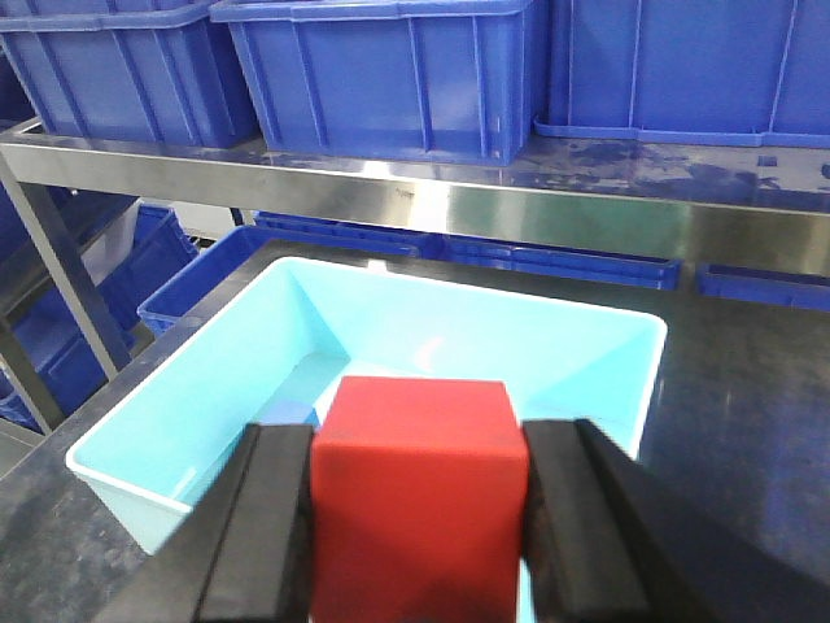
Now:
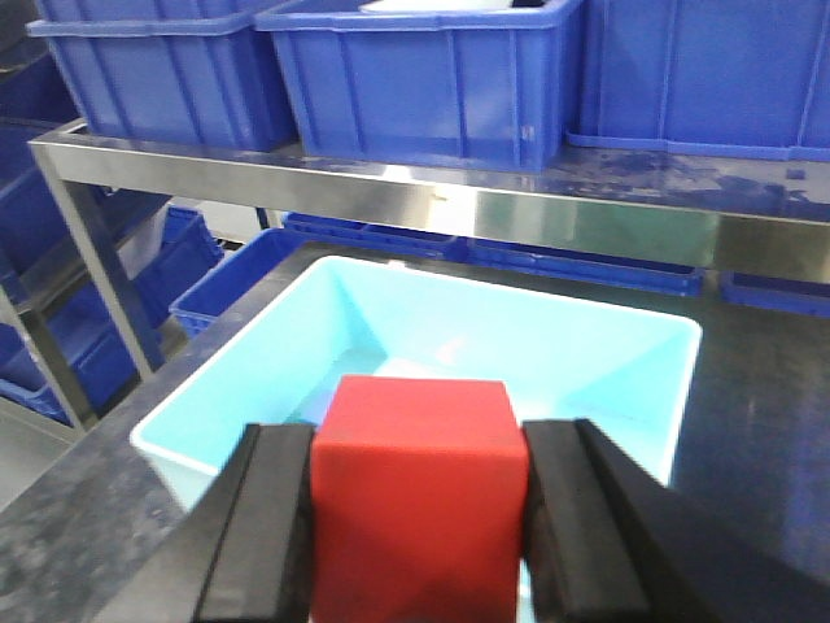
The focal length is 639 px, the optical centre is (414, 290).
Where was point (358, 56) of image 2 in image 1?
[318, 47]
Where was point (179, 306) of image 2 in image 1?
[147, 308]
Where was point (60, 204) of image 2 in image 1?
[17, 207]
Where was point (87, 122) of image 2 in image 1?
[42, 121]
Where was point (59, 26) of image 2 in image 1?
[8, 21]
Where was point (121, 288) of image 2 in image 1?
[84, 292]
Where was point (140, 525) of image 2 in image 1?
[84, 548]
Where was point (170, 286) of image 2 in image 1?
[141, 286]
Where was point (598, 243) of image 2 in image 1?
[567, 237]
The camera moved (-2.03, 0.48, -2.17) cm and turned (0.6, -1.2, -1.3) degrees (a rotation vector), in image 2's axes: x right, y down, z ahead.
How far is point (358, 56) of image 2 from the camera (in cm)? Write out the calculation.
Match in image 1: (318, 47)
Lens distortion: small
Without the rotation = (318, 47) rotated by (-0.6, 1.2, 1.3) degrees = (337, 53)
Shift in x = 337 - 358 = -21 px
Pixels from centre = 337 - 414 = -77 px
Depth = (focal length * move right - pixels from centre * move ahead) / shift = (639 * (-2.03) - (-77) * (-2.17)) / (-21) = (-1297.17 - 167.09) / (-21) = -1464.26 / (-21) = 69.7 cm
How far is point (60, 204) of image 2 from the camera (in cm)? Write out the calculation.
Match in image 1: (17, 207)
Lens distortion: small
Without the rotation = (17, 207) rotated by (-0.6, 1.2, 1.3) degrees = (38, 206)
Shift in x = 38 - 60 = -22 px
Pixels from centre = 38 - 414 = -376 px
Depth = (focal length * move right - pixels from centre * move ahead) / shift = (639 * (-2.03) - (-376) * (-2.17)) / (-22) = (-1297.17 - 815.92) / (-22) = -2113.09 / (-22) = 96.0 cm
